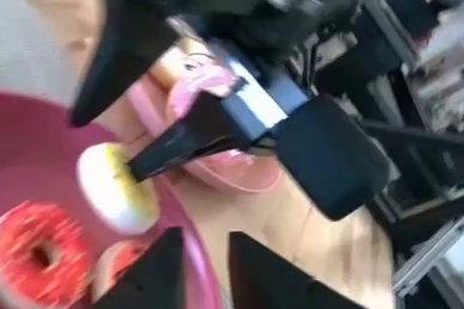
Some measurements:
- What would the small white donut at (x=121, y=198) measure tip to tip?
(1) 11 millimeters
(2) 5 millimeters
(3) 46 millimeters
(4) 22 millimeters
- 3
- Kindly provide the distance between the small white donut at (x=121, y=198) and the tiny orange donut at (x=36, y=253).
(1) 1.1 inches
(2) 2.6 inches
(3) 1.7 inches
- 3
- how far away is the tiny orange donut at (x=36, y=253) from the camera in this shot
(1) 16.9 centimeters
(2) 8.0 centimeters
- 1
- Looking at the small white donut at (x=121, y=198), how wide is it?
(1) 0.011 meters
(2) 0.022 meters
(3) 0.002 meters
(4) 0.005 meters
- 2
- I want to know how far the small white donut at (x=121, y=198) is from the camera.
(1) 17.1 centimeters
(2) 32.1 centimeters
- 1
